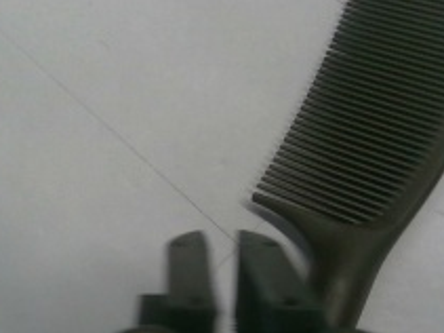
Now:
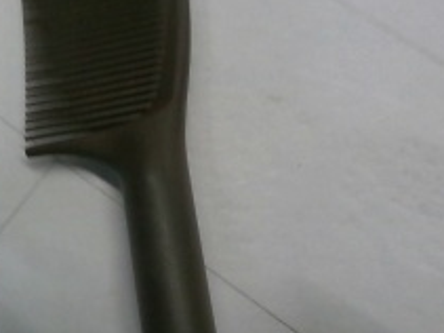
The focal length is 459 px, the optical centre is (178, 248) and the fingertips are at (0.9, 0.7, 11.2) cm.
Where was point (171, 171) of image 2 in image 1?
[355, 285]
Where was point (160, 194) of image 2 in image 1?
[340, 298]
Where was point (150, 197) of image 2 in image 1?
[331, 297]
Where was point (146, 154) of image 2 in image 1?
[344, 260]
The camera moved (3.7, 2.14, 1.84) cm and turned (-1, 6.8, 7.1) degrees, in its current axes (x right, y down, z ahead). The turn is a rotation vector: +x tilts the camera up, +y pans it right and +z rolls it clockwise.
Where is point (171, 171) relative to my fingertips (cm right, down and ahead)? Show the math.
Same point in image 1: (355, 285)
Lens distortion: small
With the camera's turn undone = (355, 285) rotated by (1, -6.8, -7.1) degrees = (297, 258)
Disparity in x = 297 - 171 = 126 px
Pixels from centre = 297 - 178 = 119 px
Depth = (focal length * move right - pixels from centre * move ahead) / disparity = (459 * 3.7 - 119 * 1.84) / 126 = (1698.3 - 218.96) / 126 = 1479.34 / 126 = 11.7 cm
Right of the camera = (x - centre x) * depth / focal length = (171 - 178) * 11.7 / 459 = -0.2 cm
Down from the camera = (y - centre y) * depth / focal length = (171 - 248) * 11.7 / 459 = -2.0 cm
Offset = (right, down, depth) - fingertips = (-0.2, -2.0, 11.7) - (0.9, 0.7, 11.2) = (-1.1, -2.7, 0.5) cm
Would the fingertips close on that exact spot? no
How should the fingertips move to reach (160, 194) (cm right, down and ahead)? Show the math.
Same point in image 1: (340, 298)
Lens distortion: small
With the camera's turn undone = (340, 298) rotated by (1, -6.8, -7.1) degrees = (285, 272)
Disparity in x = 285 - 160 = 125 px
Pixels from centre = 285 - 178 = 107 px
Depth = (focal length * move right - pixels from centre * move ahead) / disparity = (459 * 3.7 - 107 * 1.84) / 125 = (1698.3 - 196.88) / 125 = 1501.42 / 125 = 12.0 cm
Right of the camera = (x - centre x) * depth / focal length = (160 - 178) * 12.0 / 459 = -0.5 cm
Down from the camera = (y - centre y) * depth / focal length = (194 - 248) * 12.0 / 459 = -1.4 cm
Offset = (right, down, depth) - fingertips = (-0.5, -1.4, 12.0) - (0.9, 0.7, 11.2) = (-1.4, -2.1, 0.8) cm
Would the fingertips close on that exact spot? maybe
